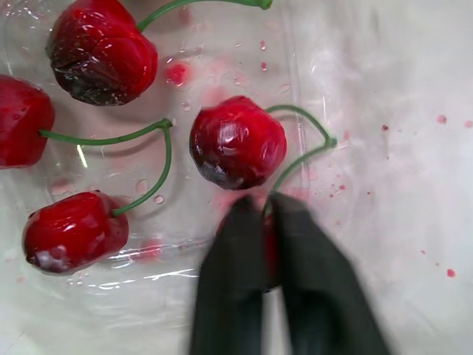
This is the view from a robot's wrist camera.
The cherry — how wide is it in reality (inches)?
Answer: 1.2
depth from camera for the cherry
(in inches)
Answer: 3.4
